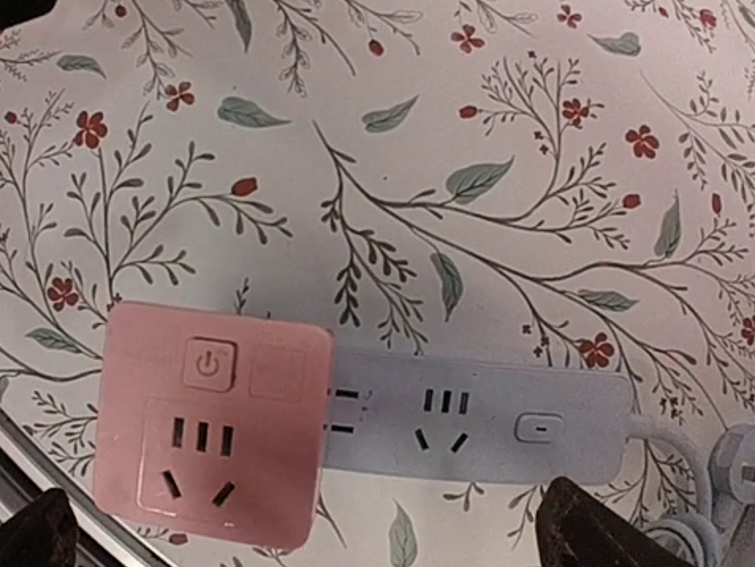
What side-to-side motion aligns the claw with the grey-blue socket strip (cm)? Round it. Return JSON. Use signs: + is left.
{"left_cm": -6}
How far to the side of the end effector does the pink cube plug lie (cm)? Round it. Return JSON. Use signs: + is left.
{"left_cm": 2}
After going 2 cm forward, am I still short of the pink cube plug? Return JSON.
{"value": true}
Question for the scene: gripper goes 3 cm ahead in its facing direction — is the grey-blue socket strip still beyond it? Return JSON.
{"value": true}
